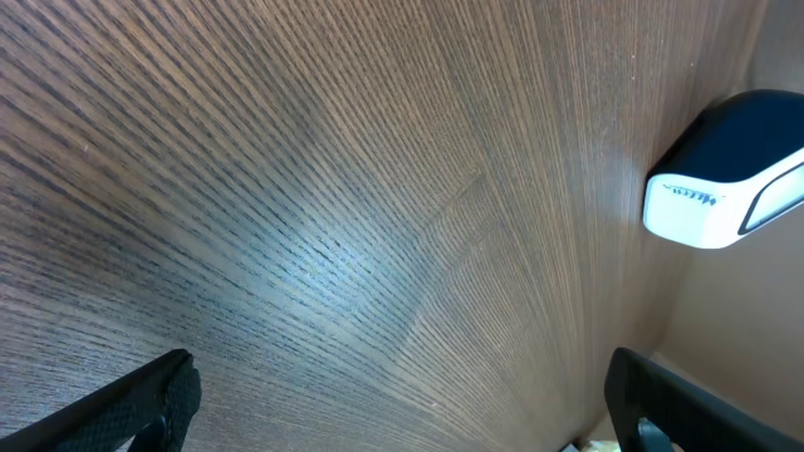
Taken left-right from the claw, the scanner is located 8.5 inches right.
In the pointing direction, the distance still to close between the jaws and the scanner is 7.6 inches.
